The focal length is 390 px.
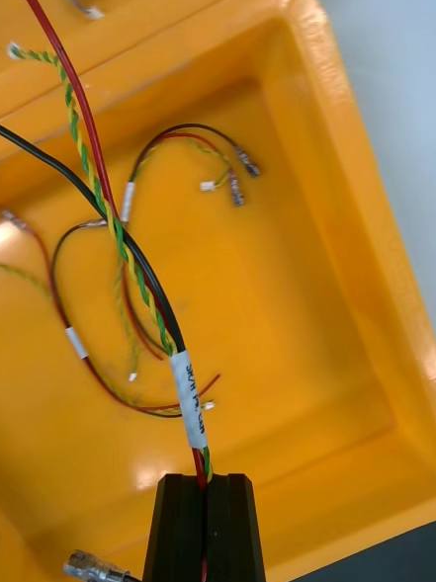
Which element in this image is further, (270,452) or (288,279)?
(270,452)

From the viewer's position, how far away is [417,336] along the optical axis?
209 millimetres

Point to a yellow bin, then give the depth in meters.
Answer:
(315, 306), 0.271 meters

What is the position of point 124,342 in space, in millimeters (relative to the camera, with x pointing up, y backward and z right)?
(-35, -264, -64)

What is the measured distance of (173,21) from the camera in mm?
166

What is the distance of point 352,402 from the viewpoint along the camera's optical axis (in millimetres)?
290

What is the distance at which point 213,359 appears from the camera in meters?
0.273

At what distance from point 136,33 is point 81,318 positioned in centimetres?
16.8

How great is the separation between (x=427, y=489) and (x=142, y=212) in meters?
0.250

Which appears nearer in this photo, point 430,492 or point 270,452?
point 430,492

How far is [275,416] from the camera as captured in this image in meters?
0.287

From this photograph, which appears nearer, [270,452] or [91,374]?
[91,374]

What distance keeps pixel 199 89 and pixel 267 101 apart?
0.146 ft

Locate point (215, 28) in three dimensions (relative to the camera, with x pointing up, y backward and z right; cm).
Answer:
(11.3, -16.8, -0.1)

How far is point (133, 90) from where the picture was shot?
6.74 inches

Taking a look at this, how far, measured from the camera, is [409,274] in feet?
0.660

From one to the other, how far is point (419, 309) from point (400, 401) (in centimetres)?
9.3

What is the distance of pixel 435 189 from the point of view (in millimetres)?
261
